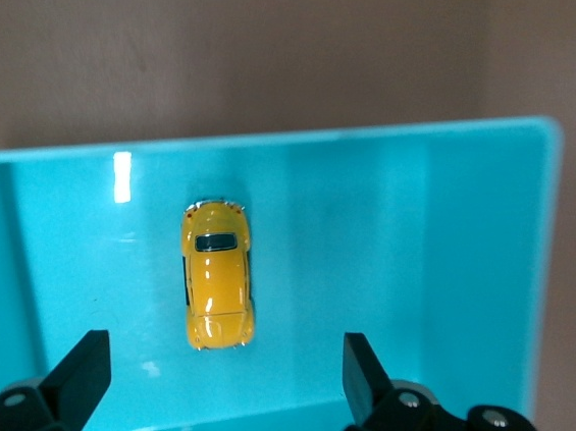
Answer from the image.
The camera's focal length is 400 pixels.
Along its longest axis, how long is the yellow beetle car @ (x=214, y=226)? Measure in mm. No need to be exact. Answer in JSON.

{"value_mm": 96}

Say the depth of the yellow beetle car @ (x=214, y=226). Measure in mm. No need to be exact. Answer in JSON.

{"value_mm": 240}

Looking at the yellow beetle car @ (x=214, y=226), how wide is it? Measure in mm. No need to be exact. Answer in JSON.

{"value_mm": 40}

